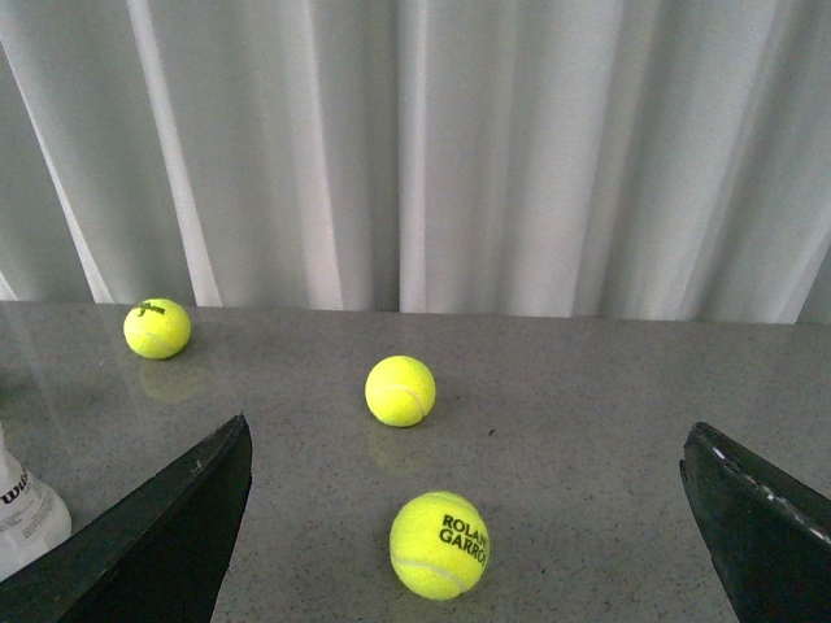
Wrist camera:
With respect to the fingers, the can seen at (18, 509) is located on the left.
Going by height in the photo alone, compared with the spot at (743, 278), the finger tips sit lower.
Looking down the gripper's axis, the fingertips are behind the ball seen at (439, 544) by 13cm.
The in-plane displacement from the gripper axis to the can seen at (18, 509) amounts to 28cm left and 22cm down.
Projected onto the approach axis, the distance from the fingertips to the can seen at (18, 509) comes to 16cm.
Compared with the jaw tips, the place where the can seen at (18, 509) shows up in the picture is lower.
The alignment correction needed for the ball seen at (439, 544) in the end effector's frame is 1cm right and 22cm down.
